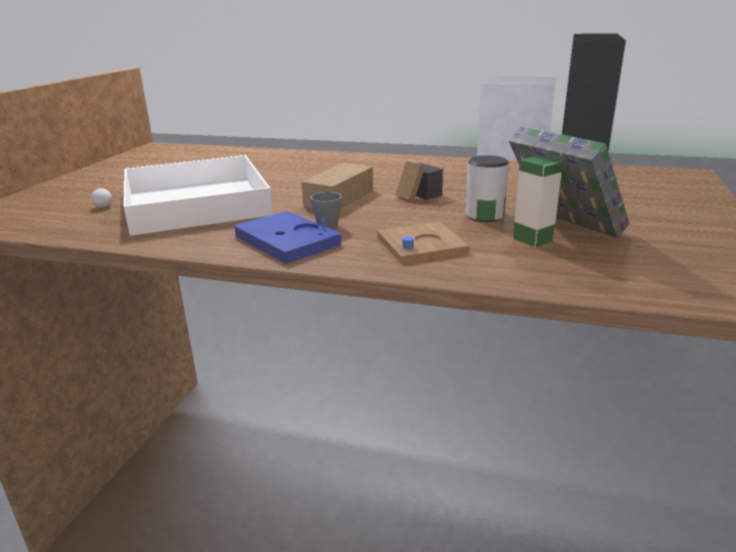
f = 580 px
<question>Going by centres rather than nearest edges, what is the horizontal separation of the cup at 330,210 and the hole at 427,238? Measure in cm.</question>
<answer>about 20.5 cm</answer>
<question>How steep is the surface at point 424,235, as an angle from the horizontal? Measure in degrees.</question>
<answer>about 9°</answer>
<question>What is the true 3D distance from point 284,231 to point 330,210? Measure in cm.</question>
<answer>about 9.5 cm</answer>
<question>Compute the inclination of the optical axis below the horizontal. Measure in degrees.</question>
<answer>about 26°</answer>
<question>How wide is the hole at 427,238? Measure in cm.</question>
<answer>about 4.3 cm</answer>
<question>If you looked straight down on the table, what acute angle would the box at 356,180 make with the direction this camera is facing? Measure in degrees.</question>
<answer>about 30°</answer>
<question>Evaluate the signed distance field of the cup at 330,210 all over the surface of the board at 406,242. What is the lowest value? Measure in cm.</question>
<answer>about 8.6 cm</answer>
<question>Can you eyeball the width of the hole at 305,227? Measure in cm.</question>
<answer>about 4.4 cm</answer>
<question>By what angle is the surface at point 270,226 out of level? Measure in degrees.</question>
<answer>about 0°</answer>
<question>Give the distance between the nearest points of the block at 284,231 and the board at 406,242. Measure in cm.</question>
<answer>about 6.9 cm</answer>
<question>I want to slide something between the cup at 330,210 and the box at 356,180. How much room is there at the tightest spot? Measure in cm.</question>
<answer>about 5.0 cm</answer>
